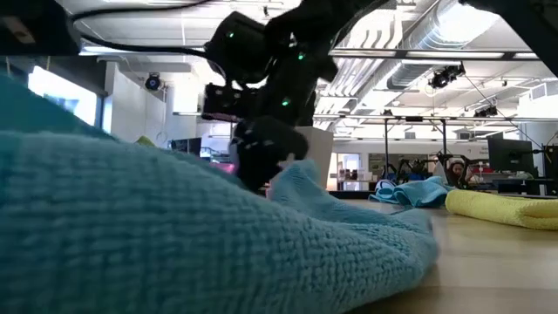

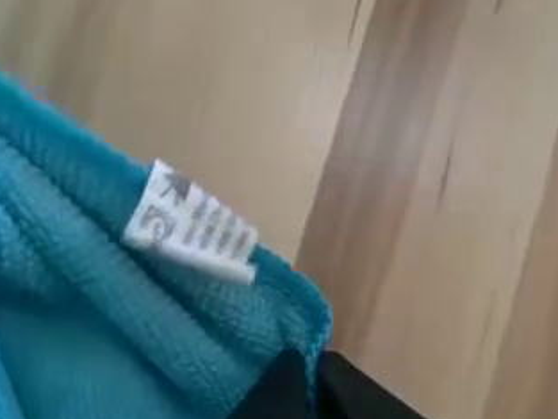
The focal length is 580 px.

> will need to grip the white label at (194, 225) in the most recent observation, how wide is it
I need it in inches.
0.5 in
